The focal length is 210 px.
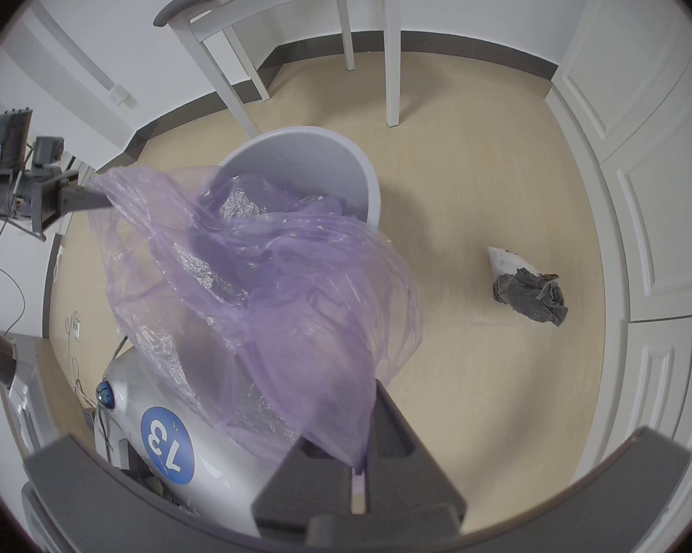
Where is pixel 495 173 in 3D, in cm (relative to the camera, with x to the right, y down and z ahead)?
(36.3, -24.9, 40.0)

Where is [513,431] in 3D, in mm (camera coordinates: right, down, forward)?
(347, 330, 294)

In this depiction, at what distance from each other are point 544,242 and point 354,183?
18.11 inches

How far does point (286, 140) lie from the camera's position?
8.83 inches

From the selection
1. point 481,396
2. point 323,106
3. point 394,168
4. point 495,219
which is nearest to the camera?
point 481,396

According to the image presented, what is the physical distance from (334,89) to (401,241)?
584mm

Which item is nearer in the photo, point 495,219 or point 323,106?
point 495,219

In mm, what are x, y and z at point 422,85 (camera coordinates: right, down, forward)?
(242, -616, 490)

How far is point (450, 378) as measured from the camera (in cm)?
34.5

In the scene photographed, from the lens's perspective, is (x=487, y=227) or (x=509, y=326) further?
(x=487, y=227)

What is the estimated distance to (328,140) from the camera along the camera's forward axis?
0.681ft

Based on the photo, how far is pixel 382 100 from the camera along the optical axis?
49.7 centimetres

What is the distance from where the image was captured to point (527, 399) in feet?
0.991

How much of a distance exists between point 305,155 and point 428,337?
1.196ft

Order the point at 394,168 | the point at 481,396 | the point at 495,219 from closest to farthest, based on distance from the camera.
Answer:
the point at 481,396 → the point at 495,219 → the point at 394,168

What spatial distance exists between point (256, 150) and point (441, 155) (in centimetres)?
42.4

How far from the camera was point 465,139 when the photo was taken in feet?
1.411

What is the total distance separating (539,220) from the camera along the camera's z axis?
361 millimetres

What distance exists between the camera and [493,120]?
16.80 inches

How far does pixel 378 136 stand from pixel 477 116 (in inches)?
12.27

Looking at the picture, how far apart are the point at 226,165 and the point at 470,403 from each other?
0.559 metres

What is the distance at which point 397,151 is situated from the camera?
0.453m

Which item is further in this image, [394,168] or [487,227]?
[394,168]
